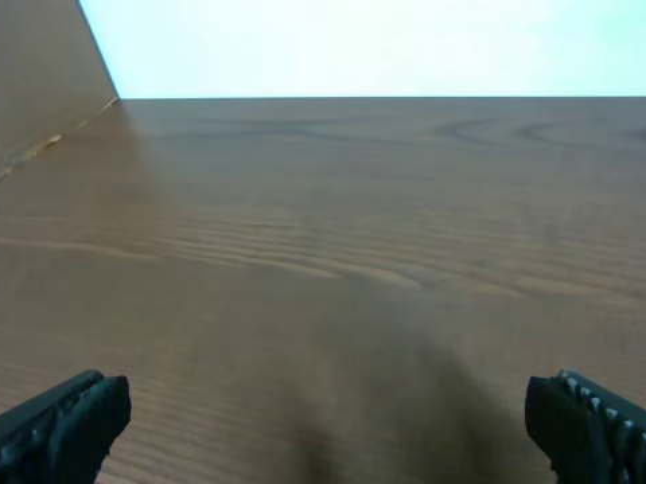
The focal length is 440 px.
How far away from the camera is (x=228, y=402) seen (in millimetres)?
270

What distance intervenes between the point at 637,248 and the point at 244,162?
1.269ft

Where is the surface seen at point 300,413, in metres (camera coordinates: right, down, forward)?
(-0.013, 0.102, 0.259)

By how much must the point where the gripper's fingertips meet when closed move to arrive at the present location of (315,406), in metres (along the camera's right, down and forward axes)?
(-0.005, 0.065, 0.166)

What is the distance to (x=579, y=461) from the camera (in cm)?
7.6

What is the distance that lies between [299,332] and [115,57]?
0.59 metres

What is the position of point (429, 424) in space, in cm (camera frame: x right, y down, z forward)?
(6.0, 10.3, 24.4)

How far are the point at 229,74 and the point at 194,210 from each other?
0.30 metres

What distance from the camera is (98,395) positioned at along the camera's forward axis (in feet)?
0.27

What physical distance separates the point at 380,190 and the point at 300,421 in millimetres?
243

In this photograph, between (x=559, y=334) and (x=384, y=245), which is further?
(x=384, y=245)

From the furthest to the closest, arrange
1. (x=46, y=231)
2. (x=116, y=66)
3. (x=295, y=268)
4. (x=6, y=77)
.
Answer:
(x=116, y=66) → (x=6, y=77) → (x=46, y=231) → (x=295, y=268)

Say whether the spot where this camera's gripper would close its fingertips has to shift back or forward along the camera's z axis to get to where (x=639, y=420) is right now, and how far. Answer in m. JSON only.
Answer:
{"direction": "back", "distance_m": 0.027}

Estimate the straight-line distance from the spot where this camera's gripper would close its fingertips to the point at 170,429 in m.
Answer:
0.20

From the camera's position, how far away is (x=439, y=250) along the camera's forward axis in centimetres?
35.1

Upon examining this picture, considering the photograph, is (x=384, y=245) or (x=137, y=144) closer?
(x=384, y=245)

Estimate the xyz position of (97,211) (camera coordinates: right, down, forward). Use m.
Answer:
(-0.235, -0.032, 0.458)

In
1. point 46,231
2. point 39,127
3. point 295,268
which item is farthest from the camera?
point 39,127

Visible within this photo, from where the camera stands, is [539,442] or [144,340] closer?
[539,442]

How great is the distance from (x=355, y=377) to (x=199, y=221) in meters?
0.23

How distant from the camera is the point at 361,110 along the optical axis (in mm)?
574

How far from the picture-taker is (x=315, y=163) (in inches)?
18.98

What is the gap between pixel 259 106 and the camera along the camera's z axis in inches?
24.64

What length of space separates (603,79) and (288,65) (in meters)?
0.40

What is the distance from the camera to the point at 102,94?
68.8cm

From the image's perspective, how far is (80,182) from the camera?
0.51 metres

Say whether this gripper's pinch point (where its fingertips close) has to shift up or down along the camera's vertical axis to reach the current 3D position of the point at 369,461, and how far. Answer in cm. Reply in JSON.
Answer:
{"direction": "down", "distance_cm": 8.4}
